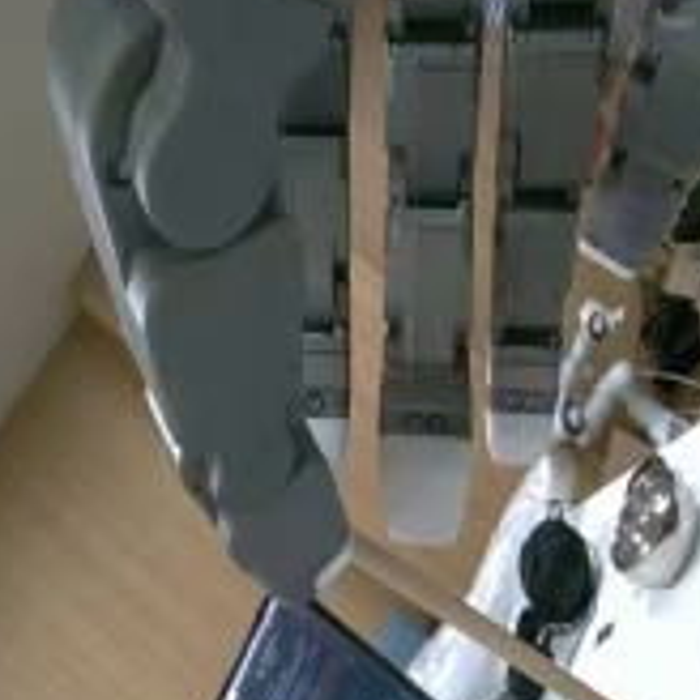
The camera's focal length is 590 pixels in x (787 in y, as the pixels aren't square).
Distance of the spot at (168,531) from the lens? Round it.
~248 centimeters
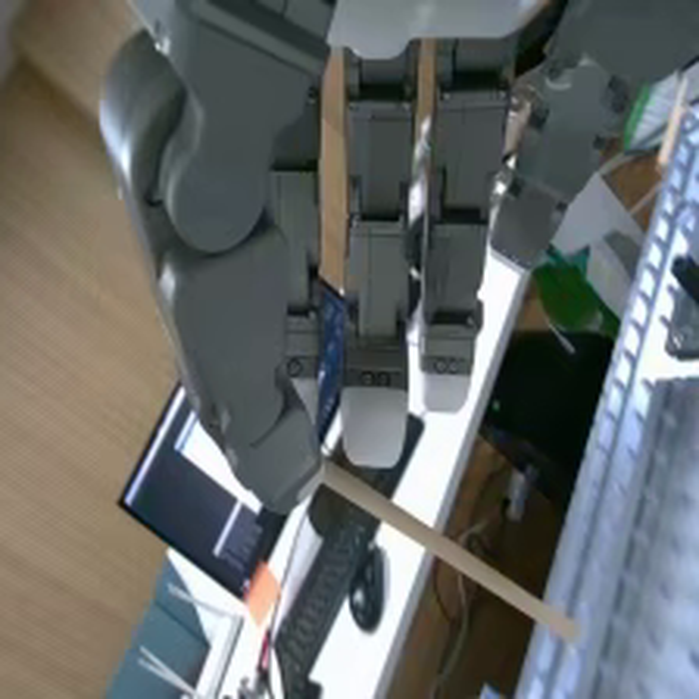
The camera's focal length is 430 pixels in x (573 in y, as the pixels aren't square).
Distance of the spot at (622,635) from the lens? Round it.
~32 centimeters
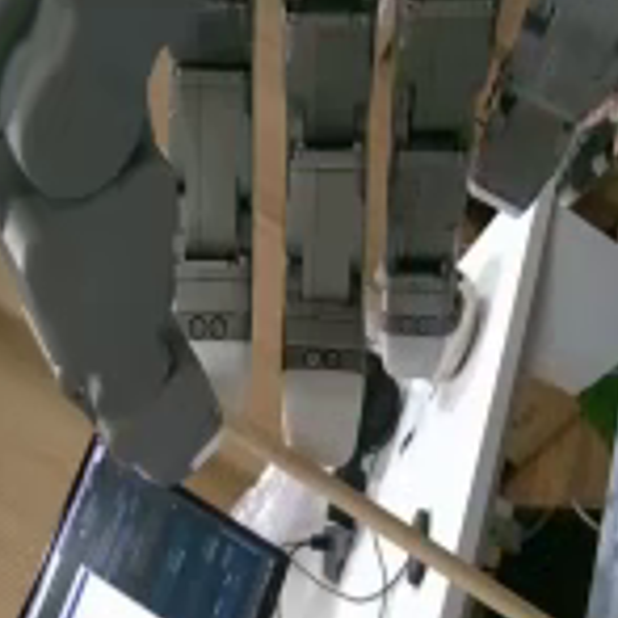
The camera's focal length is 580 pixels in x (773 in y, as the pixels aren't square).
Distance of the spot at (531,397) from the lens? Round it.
~194 centimeters
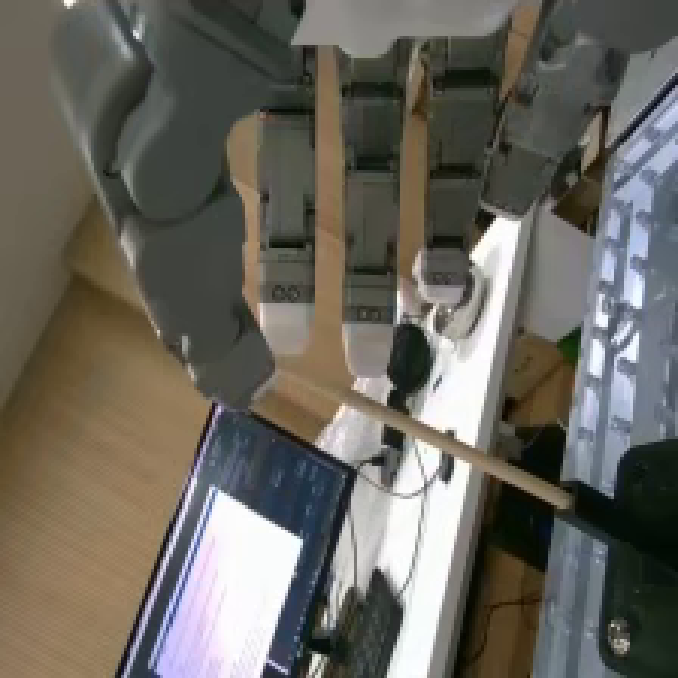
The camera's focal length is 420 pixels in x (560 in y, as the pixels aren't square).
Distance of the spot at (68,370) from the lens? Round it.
~242 centimeters
